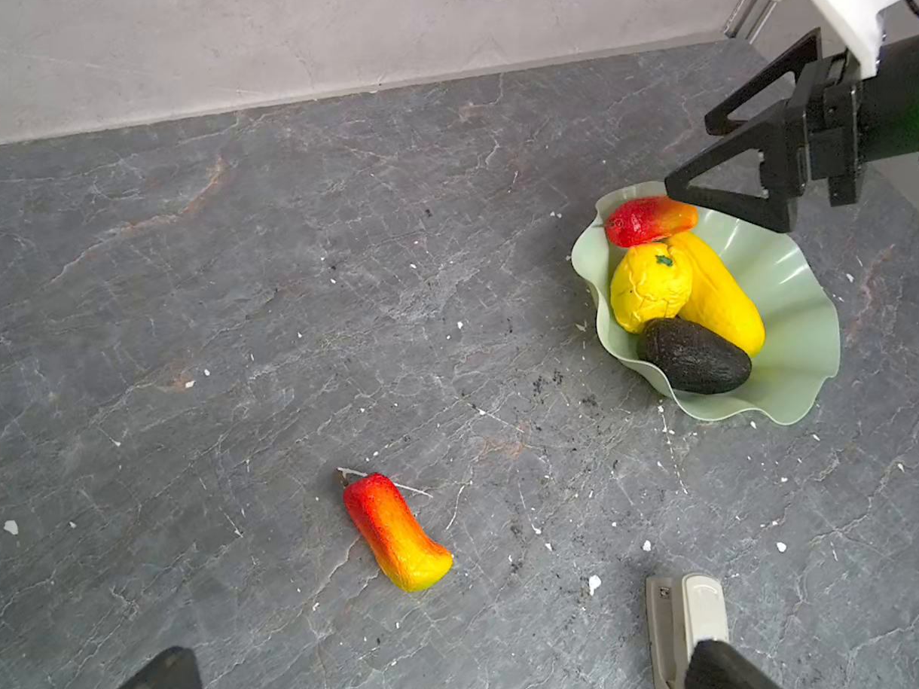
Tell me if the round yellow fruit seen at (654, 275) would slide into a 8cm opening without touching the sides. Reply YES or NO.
YES.
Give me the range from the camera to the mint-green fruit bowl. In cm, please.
Approx. 42.3cm.
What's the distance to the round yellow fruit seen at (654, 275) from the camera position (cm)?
Approx. 41.0cm.
